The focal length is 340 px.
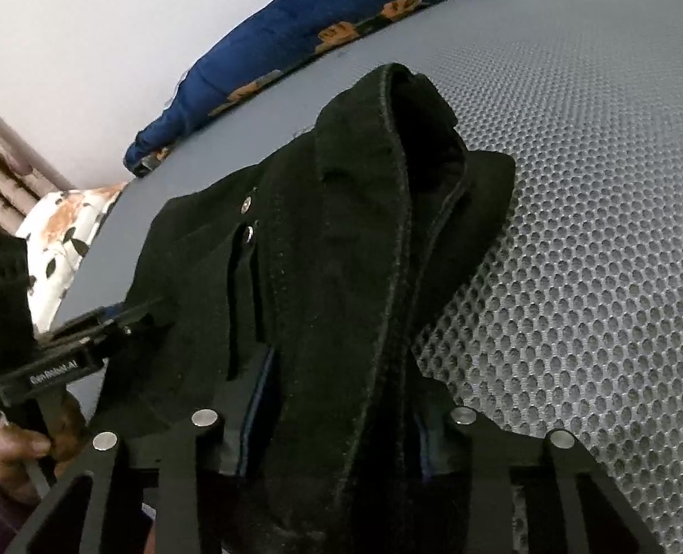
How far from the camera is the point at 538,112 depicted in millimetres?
159

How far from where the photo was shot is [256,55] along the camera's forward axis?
16.81 inches

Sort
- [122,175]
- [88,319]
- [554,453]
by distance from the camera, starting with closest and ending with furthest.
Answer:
1. [554,453]
2. [88,319]
3. [122,175]

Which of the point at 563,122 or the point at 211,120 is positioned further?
the point at 211,120

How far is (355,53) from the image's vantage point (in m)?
0.36

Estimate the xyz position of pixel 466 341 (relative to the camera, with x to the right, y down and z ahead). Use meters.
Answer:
(0.047, 0.024, 0.121)

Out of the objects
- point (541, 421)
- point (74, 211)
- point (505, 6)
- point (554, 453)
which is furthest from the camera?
point (74, 211)

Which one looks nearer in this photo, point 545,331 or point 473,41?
point 545,331

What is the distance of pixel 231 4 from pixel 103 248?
19.96 inches

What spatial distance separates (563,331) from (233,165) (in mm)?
346

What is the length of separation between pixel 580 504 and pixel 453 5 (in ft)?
1.52

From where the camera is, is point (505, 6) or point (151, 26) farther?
point (151, 26)

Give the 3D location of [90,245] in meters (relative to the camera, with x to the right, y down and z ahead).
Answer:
(-0.603, -0.071, 0.668)

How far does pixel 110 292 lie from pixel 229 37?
424 mm

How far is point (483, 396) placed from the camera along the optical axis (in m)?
0.11

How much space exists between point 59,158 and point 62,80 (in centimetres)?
35.9

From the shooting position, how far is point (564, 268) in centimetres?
11.4

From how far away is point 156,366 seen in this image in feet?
0.65

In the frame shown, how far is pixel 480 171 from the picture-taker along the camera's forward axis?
15.0 centimetres

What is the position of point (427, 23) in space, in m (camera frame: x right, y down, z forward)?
(0.102, -0.290, 0.309)

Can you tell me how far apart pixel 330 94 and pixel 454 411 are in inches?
12.88

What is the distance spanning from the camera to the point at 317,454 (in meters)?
0.08

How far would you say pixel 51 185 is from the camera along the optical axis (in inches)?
33.50
